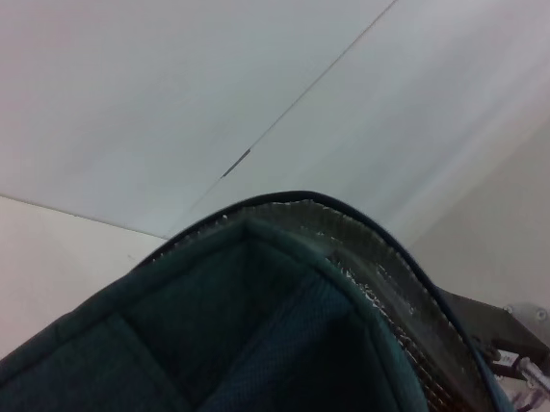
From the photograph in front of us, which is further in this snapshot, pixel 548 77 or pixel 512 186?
pixel 512 186

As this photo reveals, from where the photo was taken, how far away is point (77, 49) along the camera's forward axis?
0.39 meters

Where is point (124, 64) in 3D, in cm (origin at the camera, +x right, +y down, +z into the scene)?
(-11.1, -10.4, 43.2)

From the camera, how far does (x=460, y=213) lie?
173.3cm

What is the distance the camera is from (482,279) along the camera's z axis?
1.70 meters

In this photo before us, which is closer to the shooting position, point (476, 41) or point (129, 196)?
point (129, 196)

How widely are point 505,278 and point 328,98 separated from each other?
1206mm

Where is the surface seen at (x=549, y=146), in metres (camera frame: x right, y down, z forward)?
(0.780, -0.169, 1.702)

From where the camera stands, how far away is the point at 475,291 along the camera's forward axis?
66.77 inches

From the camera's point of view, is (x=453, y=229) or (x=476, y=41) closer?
(x=476, y=41)

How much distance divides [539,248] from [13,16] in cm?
162.1

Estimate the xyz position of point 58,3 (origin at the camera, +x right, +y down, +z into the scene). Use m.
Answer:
(-0.133, -0.124, 0.359)

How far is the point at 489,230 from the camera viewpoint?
5.612 ft

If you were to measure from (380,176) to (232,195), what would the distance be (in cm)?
40.2

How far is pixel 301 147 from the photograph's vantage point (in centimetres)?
73.2

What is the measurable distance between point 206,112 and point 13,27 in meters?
0.21

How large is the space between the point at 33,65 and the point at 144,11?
0.08 metres

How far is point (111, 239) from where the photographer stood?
56.0cm

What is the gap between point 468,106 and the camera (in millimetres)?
1068

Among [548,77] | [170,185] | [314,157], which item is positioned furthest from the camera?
[548,77]

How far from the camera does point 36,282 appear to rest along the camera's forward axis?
0.41m

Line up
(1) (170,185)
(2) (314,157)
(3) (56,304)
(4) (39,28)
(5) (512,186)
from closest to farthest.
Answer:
(4) (39,28), (3) (56,304), (1) (170,185), (2) (314,157), (5) (512,186)

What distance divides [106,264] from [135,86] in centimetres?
16.2
